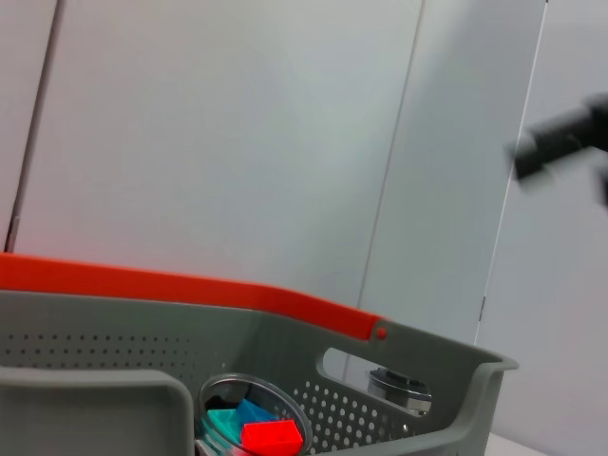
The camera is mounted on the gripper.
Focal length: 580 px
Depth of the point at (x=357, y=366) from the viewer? 70 cm
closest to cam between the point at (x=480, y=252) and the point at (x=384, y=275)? the point at (x=384, y=275)
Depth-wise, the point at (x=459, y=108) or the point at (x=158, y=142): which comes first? the point at (x=158, y=142)
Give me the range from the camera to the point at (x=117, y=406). 17 cm
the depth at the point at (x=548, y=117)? 96 cm
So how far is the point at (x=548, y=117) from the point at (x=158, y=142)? 73 cm
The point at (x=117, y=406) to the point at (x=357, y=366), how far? 56 cm
